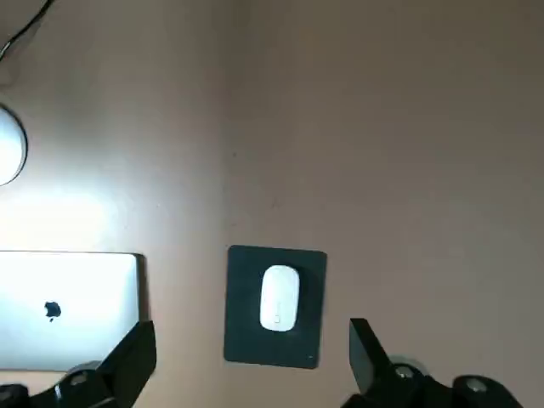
fingertip distance (the mouse @ (280, 289)) ... 380 mm
